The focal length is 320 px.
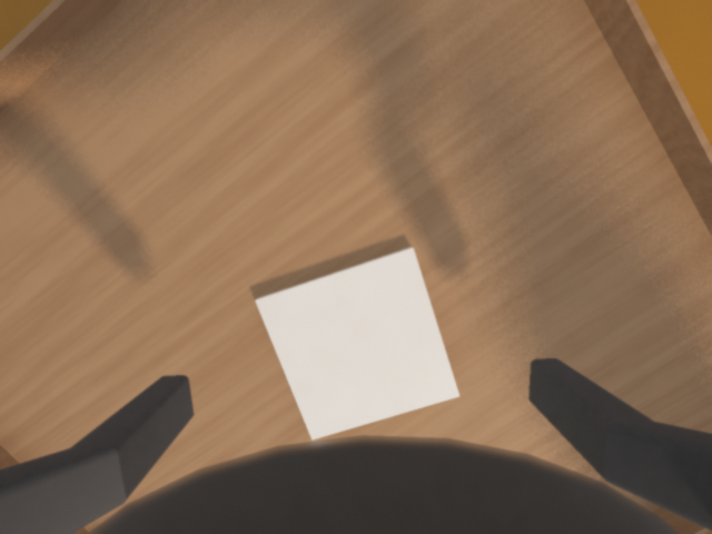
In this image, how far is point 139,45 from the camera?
0.351 ft

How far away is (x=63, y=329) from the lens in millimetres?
125

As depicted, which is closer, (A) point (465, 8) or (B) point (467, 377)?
(A) point (465, 8)

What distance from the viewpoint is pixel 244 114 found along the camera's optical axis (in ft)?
0.362

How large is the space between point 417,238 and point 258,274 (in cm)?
6.1

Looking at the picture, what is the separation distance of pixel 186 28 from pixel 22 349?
13.8cm

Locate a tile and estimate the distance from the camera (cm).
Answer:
(359, 344), 12.1 cm

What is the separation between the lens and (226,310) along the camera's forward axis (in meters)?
0.123

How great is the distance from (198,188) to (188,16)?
56mm

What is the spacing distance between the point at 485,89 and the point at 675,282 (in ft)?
0.328

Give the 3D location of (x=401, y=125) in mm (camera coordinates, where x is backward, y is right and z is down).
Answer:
(-110, 16, -49)

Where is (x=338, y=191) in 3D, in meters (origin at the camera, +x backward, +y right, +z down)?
(-0.114, -0.006, -0.027)

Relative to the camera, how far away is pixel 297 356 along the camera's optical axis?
12.2 cm

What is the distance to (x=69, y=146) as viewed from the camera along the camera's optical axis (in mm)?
113

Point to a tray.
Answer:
(333, 171)

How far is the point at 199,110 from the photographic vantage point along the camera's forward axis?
0.362 ft

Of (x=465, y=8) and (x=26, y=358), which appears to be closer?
(x=465, y=8)

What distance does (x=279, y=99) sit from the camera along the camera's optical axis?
109 millimetres
